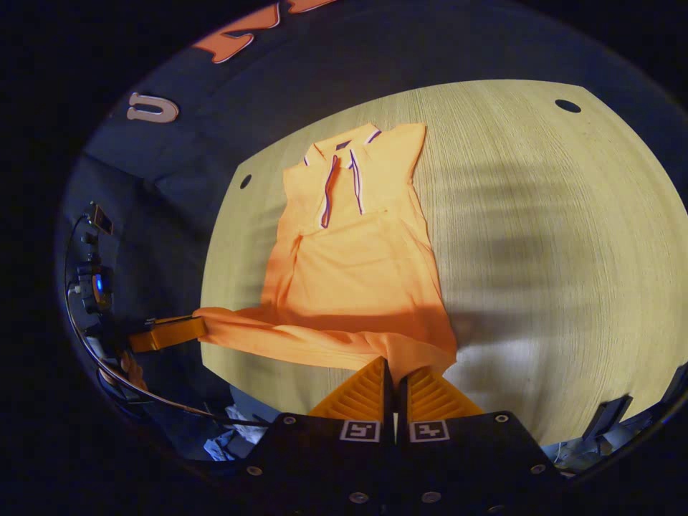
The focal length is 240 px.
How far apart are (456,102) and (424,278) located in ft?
1.345

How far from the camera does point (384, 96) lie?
41.4 cm

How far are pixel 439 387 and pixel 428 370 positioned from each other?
0.069ft

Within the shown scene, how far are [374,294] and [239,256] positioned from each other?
36.0 centimetres

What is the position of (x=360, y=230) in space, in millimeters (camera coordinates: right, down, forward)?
(22, -44, 321)

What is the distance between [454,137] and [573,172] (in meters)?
0.205

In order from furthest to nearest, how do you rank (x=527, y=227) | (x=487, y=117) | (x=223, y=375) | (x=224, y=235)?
(x=224, y=235) → (x=223, y=375) → (x=487, y=117) → (x=527, y=227)

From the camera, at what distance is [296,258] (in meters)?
0.367

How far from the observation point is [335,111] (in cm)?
47.4

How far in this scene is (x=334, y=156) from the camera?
39.4 cm

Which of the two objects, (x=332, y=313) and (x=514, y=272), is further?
(x=332, y=313)

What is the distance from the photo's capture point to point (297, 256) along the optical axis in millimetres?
368

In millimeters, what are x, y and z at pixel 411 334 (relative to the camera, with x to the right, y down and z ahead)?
(73, 98, 236)

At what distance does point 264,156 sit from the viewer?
0.614 metres

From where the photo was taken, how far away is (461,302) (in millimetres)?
227

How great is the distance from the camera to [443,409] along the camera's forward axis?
0.073 m

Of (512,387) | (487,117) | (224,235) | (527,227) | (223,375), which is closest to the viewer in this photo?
(512,387)

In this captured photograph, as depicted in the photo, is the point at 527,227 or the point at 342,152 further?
the point at 342,152

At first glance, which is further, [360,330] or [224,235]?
[224,235]

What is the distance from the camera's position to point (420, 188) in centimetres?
30.0

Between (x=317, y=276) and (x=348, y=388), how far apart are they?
0.787 ft

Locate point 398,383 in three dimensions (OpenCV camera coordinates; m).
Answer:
(0.027, 0.080, 0.107)

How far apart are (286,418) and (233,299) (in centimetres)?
44.8
